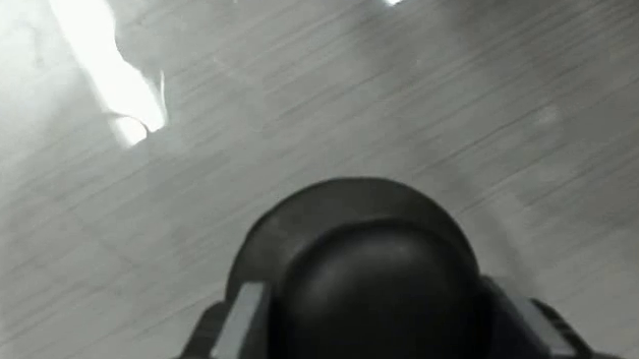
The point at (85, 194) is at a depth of 26.2 centimetres.
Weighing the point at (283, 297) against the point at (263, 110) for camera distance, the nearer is the point at (283, 297).
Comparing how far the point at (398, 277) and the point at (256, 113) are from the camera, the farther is the point at (256, 113).
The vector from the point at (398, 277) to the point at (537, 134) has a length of 15.2 centimetres.
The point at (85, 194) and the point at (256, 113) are 6.8 centimetres apart.
